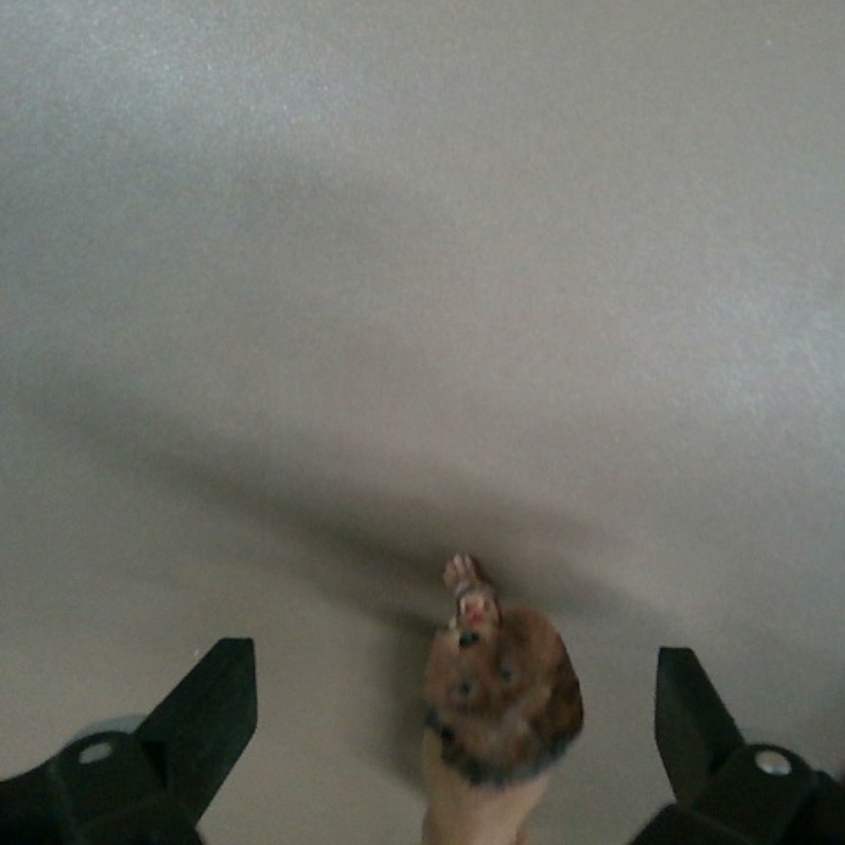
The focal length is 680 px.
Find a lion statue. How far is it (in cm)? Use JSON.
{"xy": [500, 690], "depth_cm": 12.8}
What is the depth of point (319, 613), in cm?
19.4
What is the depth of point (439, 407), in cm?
18.1
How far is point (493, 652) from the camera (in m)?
0.13
